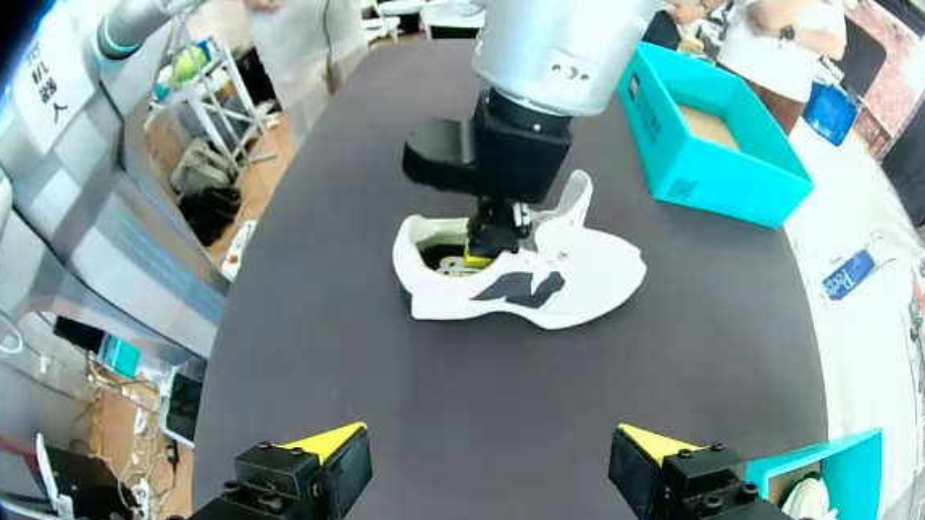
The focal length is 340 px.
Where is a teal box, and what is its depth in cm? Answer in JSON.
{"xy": [757, 183], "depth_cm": 39.6}
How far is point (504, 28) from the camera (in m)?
0.14
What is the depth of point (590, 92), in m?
0.17
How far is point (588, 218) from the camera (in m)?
0.47
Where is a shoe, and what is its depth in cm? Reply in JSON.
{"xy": [572, 273], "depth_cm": 34.8}
